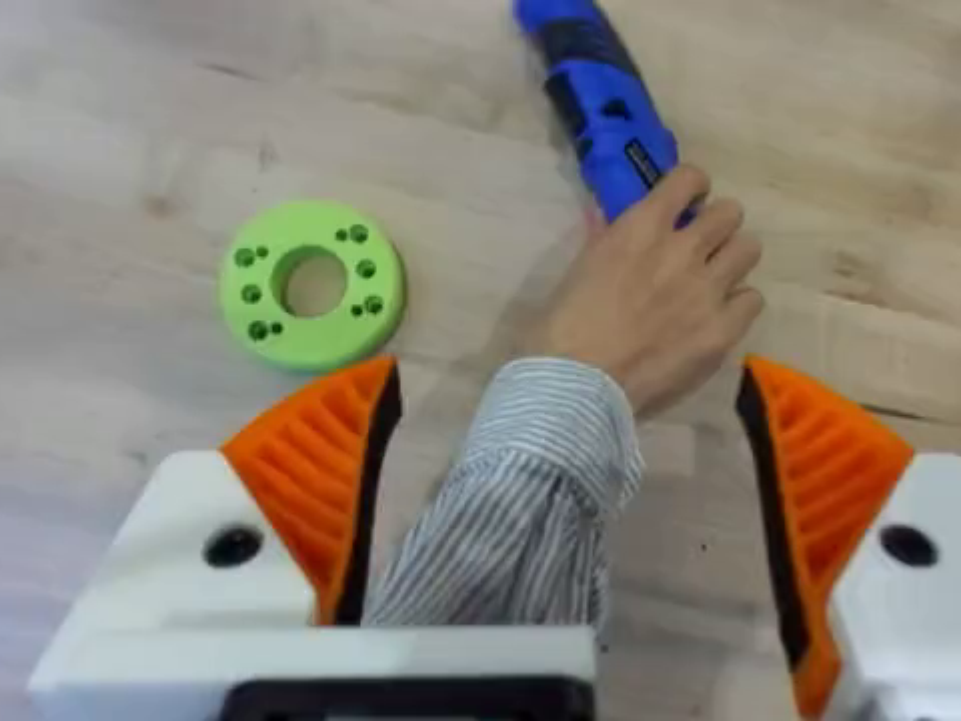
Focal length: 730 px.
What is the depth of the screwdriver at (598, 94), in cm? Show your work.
Physical size: about 4.2 cm
Edge pixels: (558, 112), (639, 78)
Size in pixels = sqrt((639 - 558)^2 + (112 - 78)^2) = 88 px
Distance = focal length * physical size / size in pixels = 730 * 4.2 / 88 = 34.8 cm
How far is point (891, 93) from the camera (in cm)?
40.0
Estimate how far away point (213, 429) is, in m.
0.409
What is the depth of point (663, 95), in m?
0.392
